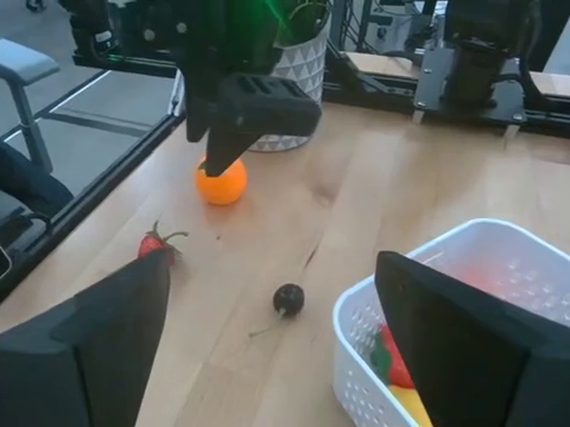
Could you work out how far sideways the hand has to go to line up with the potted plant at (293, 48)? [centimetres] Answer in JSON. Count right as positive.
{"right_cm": 4.5}
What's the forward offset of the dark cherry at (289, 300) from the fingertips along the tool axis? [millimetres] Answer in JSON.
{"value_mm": 155}
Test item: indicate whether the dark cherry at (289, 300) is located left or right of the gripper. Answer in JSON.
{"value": "right"}
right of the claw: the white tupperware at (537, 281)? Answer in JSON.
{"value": true}
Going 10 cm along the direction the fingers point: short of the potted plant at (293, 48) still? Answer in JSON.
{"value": true}
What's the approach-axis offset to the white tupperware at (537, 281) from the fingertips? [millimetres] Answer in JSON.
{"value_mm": 115}
